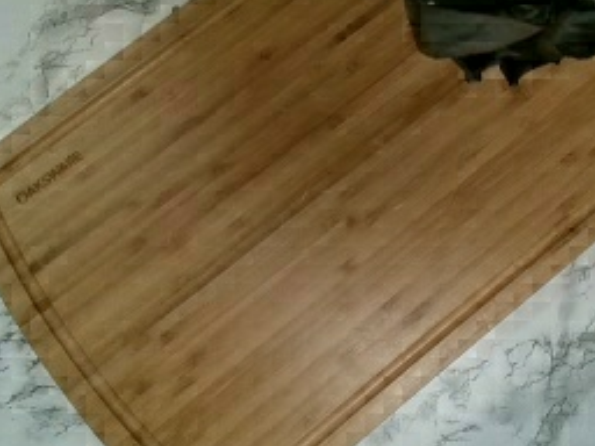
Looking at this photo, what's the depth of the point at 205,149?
47.8 centimetres
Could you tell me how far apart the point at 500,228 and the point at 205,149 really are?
20.0 centimetres
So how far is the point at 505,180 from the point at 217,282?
19.8 centimetres
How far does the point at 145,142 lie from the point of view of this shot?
48.2 centimetres
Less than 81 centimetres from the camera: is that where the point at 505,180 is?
Yes
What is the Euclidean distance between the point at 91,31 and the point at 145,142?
9.1 centimetres
